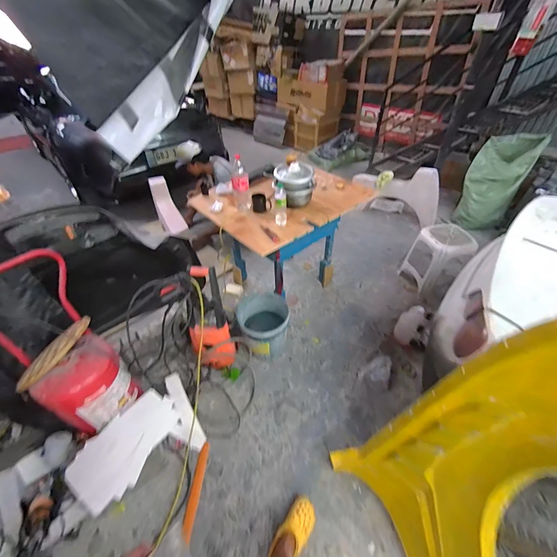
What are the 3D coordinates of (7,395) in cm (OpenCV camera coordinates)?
(-117.8, 51.0, 121.2)

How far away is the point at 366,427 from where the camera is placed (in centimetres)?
144.5

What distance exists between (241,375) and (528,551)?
127.0cm

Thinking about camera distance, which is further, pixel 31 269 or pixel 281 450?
pixel 281 450

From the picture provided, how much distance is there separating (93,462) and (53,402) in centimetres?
31.7

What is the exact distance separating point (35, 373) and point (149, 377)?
64.2 cm

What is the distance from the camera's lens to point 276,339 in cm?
166.8

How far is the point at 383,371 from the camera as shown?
5.379 ft

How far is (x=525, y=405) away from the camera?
61.2cm

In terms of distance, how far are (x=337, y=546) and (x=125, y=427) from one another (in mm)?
1007

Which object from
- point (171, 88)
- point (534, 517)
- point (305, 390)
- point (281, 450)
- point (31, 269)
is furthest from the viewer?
point (305, 390)

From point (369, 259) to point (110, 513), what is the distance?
228.4 cm

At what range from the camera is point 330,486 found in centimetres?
126.6

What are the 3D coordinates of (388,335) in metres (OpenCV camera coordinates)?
(0.719, 0.373, 1.814)

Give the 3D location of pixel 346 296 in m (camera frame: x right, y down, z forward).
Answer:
(0.519, 0.135, 2.129)

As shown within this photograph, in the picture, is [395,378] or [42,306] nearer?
[42,306]

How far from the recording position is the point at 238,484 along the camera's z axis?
1287mm

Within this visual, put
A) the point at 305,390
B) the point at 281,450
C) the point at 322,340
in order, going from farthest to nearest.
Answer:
the point at 322,340
the point at 305,390
the point at 281,450

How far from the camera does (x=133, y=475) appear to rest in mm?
1111

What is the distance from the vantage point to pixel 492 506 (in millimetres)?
752

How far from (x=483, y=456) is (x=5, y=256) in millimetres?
1704

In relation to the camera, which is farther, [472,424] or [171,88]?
[171,88]

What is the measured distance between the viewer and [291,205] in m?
1.616
